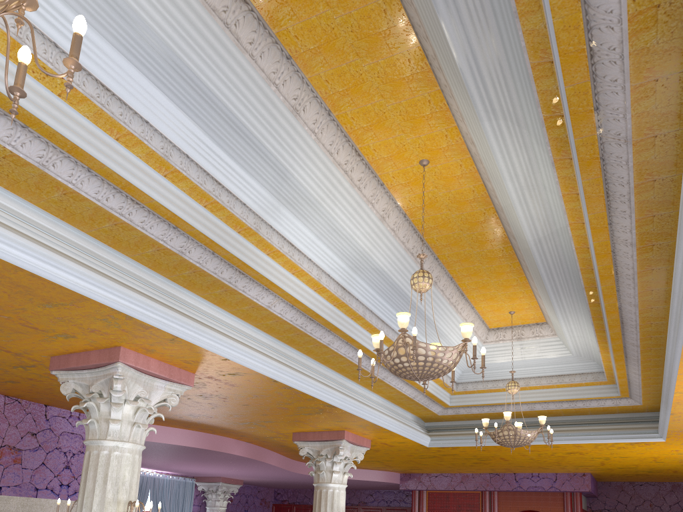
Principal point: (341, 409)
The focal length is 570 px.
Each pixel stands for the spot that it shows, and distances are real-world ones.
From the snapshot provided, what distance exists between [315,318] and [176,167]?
8.29 feet

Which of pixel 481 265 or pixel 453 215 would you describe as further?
pixel 481 265

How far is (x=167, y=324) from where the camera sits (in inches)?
197

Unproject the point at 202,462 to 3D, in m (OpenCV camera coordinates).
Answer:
(-3.15, 1.20, 12.93)

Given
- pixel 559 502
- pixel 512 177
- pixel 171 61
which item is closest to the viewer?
pixel 171 61

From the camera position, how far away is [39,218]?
4.23 m

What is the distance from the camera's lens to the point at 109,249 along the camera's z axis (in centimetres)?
475

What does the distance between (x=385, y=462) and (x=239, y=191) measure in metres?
9.79

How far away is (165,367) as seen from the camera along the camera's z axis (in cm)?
605

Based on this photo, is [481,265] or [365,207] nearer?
[365,207]

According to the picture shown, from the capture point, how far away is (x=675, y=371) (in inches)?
219

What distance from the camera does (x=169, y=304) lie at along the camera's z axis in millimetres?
5112

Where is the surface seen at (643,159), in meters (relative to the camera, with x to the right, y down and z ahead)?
(1.76, -1.46, 3.33)

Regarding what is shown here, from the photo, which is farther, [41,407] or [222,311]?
[41,407]

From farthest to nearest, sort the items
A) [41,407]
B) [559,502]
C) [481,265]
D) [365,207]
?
[559,502] → [41,407] → [481,265] → [365,207]

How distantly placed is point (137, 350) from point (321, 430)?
14.9 feet

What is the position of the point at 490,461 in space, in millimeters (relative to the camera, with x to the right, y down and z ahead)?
(3306, 1143, 12667)

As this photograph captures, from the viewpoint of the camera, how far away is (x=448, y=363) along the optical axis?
4685 mm

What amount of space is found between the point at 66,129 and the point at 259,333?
10.8 feet

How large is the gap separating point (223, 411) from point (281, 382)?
7.06ft

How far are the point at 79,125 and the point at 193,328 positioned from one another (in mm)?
1961

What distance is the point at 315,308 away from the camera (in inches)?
243

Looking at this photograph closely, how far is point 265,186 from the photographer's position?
15.9 feet
